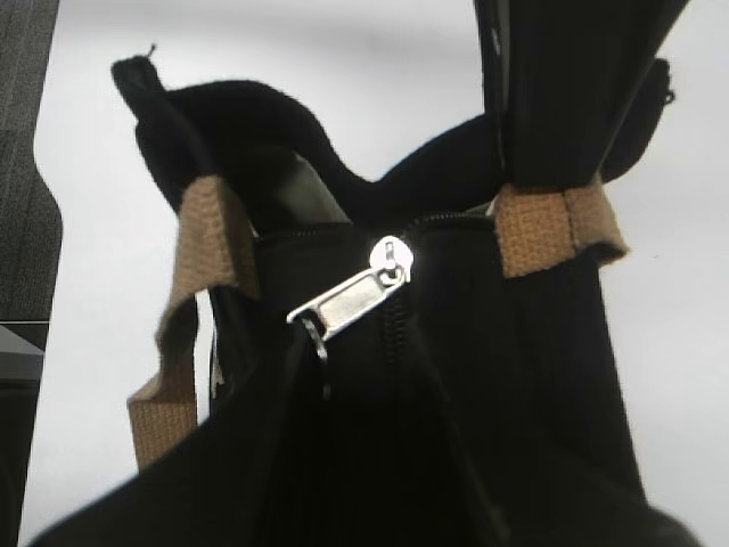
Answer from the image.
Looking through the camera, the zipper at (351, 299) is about 11.7 cm away.
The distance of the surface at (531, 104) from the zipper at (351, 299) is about 5.8 cm.
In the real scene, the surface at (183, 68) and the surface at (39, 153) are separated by 10.5 cm, point to point.
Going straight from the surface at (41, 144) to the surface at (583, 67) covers 33.9 cm.
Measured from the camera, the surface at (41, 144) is 34.8 cm away.
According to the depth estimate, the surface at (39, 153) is 34.5 cm from the camera.
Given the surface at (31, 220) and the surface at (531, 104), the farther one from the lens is the surface at (31, 220).
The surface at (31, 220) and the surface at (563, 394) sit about 140.2 cm from each other.
